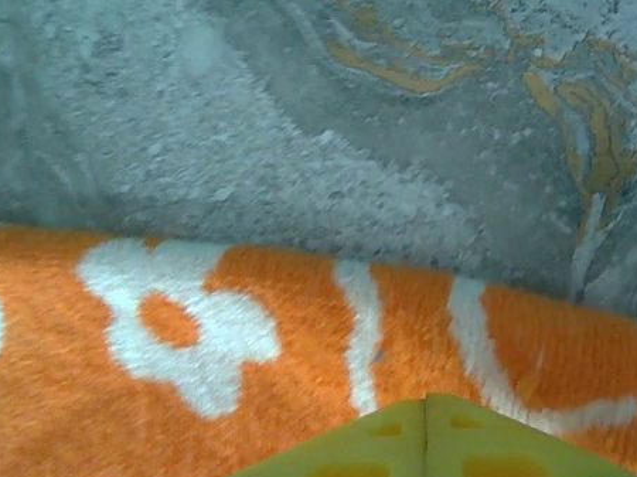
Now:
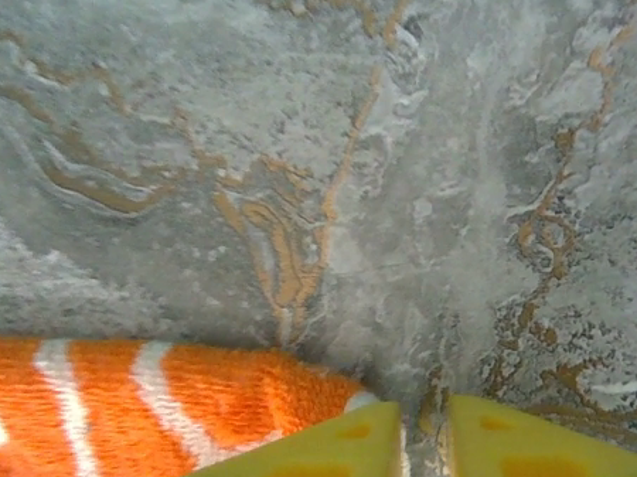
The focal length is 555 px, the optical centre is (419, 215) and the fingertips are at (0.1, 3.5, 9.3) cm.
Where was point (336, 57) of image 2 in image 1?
out of view
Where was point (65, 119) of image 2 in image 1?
out of view
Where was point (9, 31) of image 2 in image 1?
out of view
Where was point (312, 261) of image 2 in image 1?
[634, 145]
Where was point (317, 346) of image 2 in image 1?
[629, 234]
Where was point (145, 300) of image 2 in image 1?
[428, 183]
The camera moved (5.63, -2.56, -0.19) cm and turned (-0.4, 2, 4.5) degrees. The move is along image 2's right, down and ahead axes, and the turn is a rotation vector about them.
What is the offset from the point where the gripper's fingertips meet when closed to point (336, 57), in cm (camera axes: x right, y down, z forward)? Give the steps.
Match in image 1: out of view, so can't triangulate
Estimated depth ~ 10.2 cm
Right of the camera = (x - centre x) * depth / focal length = (336 - 419) * 10.2 / 555 = -1.5 cm
Down from the camera = (y - centre y) * depth / focal length = (57 - 215) * 10.2 / 555 = -2.9 cm
Offset = (right, down, depth) - fingertips = (-1.5, -2.9, 10.2) - (0.1, 3.5, 9.3) = (-1.6, -6.4, 0.9) cm
Between the fingers? no
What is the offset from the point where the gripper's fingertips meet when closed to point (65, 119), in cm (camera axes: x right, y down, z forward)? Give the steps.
Match in image 1: out of view, so can't triangulate
Estimated depth ~ 11.9 cm
Right of the camera = (x - centre x) * depth / focal length = (65 - 419) * 11.9 / 555 = -7.6 cm
Down from the camera = (y - centre y) * depth / focal length = (119 - 215) * 11.9 / 555 = -2.1 cm
Offset = (right, down, depth) - fingertips = (-7.6, -2.1, 11.9) - (0.1, 3.5, 9.3) = (-7.7, -5.6, 2.6) cm
Between the fingers? no
